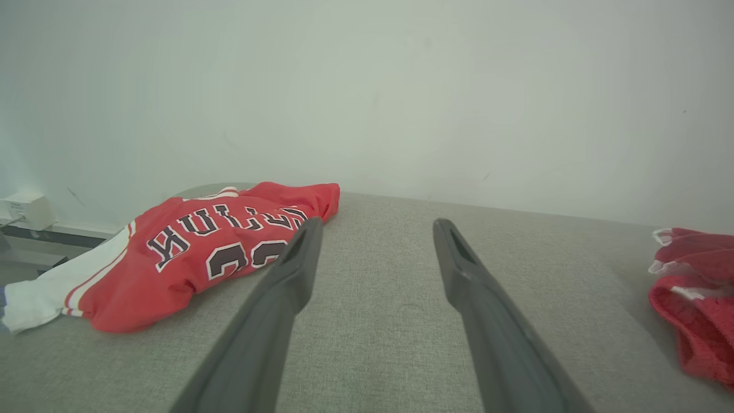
Operator: What is the direct line distance between the jersey near column 212, row 246 and point column 128, row 196? Report lengths in mm. Tell me briefly.
Robot: Somewhere around 670 millimetres.
Operator: In this image, which is closer: point column 128, row 196 or the jersey near column 212, row 246? Tell me briefly.
Robot: That would be the jersey near column 212, row 246.
Operator: Tell me how far into the scene point column 323, row 100 sits, measured from the camera. Report lengths in mm. Tell me briefly.
Robot: Approximately 573 millimetres.
Operator: distance from camera to point column 61, row 365? Report lengths in mm. Tell me briefly.
Robot: Roughly 186 millimetres.
Operator: the camera and point column 70, row 200 more than 400 millimetres apart? Write 1 for yes and 0 for no.
Robot: 1
Operator: If you measured from the camera, how much farther would point column 570, row 233 be than point column 514, row 340? Report lengths in mm. Tell me briefly.
Robot: 331 millimetres.
Operator: what depth is point column 121, row 210 at
Report lengths in mm. Tell me briefly.
Robot: About 719 millimetres from the camera.
